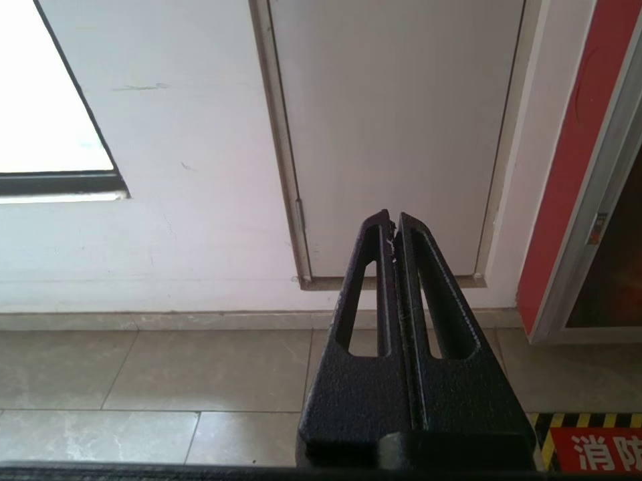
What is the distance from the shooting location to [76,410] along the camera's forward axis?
52.42 inches

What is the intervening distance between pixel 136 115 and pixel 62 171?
359 mm

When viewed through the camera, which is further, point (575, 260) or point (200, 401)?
point (200, 401)

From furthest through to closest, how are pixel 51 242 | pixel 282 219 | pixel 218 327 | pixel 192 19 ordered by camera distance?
1. pixel 218 327
2. pixel 51 242
3. pixel 282 219
4. pixel 192 19

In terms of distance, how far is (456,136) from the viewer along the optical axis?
1.01m

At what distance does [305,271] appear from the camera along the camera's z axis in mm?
1347

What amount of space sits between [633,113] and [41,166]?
4.622 feet

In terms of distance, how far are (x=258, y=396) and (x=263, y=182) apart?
637mm

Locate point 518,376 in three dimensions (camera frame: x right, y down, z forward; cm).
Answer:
(58.9, 40.4, 123.0)

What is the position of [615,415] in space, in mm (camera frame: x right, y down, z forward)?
(817, 485, 1117)

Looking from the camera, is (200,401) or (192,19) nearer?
(192,19)

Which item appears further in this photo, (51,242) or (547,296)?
(51,242)

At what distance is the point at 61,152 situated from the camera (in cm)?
119.6

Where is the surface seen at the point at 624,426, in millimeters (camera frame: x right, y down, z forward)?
(826, 507, 1092)

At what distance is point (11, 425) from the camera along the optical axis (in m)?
1.32

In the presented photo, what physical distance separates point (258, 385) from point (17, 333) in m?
0.92

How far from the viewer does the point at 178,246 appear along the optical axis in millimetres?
1287

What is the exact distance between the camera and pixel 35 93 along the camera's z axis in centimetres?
109.1

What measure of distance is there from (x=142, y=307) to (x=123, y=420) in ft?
1.17

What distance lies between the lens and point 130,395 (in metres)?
1.34

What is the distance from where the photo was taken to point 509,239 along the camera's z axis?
3.775 feet

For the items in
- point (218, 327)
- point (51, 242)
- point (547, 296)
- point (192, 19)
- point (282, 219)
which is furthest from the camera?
point (218, 327)

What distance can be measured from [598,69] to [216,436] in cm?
126.7
